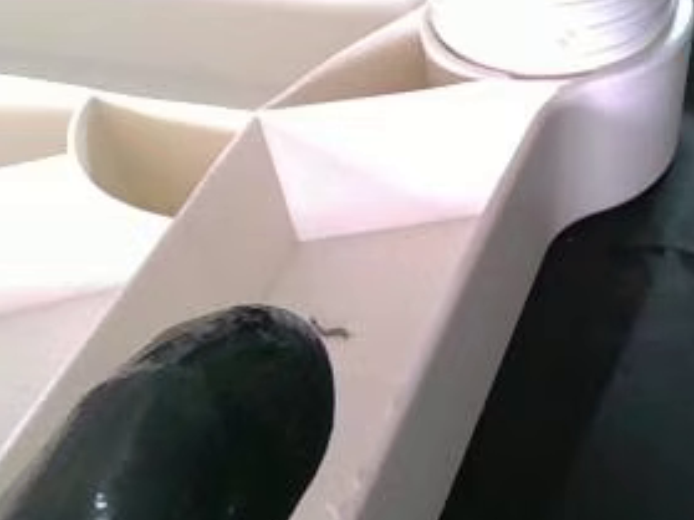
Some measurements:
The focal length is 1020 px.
Query: How far is point [660, 431] from where the picture was taken?
Result: It's roughly 0.179 m from the lens.
Query: how far away is point [511, 394] from the camera in this shot
Result: Point [511, 394] sits about 0.192 m away.
Query: Distance, point [344, 202] to point [660, 431]?
Result: approx 0.075 m
